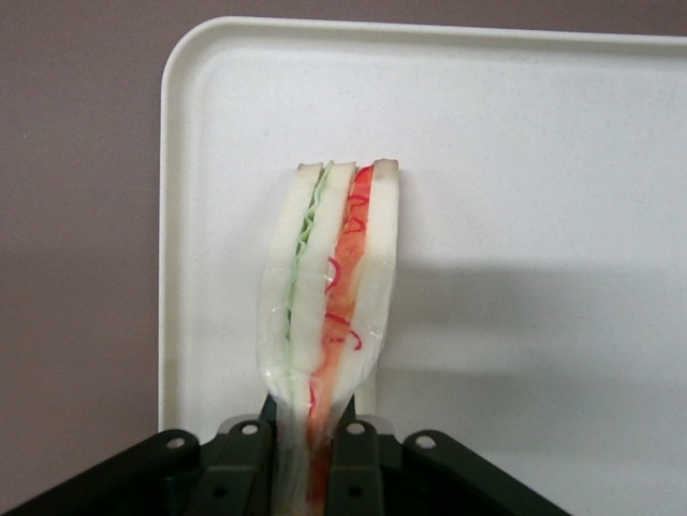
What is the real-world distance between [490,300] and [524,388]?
4.9 cm

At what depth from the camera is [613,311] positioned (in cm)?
20.0

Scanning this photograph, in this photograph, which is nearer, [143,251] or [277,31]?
[277,31]

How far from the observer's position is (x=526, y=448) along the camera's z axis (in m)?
0.21

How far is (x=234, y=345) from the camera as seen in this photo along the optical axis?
0.714ft

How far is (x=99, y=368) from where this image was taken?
23.1cm

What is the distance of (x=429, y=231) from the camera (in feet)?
0.66

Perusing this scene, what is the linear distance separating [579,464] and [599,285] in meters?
0.09

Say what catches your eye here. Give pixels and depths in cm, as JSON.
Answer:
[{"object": "sandwich", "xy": [327, 280], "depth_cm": 16.1}, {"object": "tray", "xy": [537, 215], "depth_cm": 19.7}]

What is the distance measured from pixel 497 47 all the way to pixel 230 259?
0.529ft

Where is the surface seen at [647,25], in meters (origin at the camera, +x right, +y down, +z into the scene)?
(0.132, -0.104, 0.182)

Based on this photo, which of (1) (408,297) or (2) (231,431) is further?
(1) (408,297)

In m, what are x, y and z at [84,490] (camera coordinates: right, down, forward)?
(-0.058, 0.050, 0.092)

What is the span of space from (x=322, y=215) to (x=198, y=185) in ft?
0.24

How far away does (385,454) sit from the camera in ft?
0.37

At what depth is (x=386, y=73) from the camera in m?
0.19

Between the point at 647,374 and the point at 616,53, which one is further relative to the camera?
the point at 647,374

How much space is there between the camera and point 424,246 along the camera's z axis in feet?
0.67
